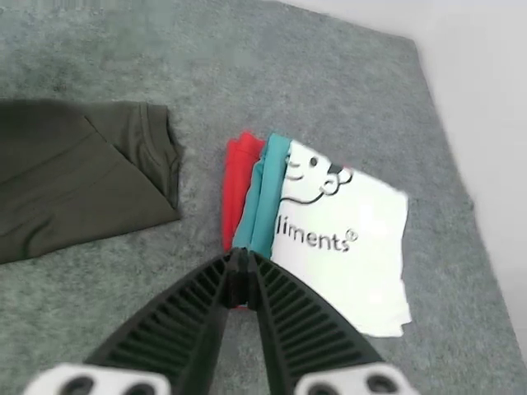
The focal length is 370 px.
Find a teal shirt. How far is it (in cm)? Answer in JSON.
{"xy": [255, 234], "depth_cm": 33.7}
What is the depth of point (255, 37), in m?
0.48
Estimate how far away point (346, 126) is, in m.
0.48
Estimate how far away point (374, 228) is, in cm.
38.2
